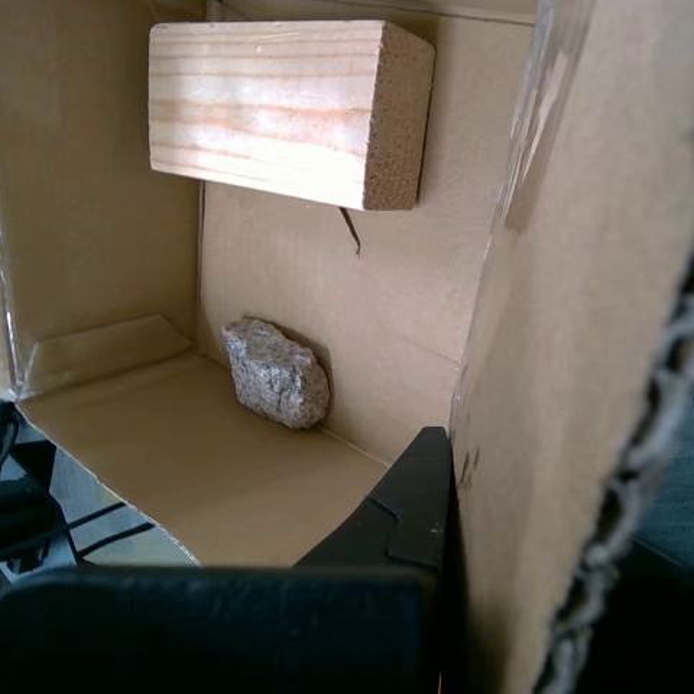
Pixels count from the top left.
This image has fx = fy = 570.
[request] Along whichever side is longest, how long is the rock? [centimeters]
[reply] I make the rock about 6.4 cm.
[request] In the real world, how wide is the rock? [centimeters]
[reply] 4.3 cm, roughly.
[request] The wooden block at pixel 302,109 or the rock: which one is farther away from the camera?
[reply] That's the rock.
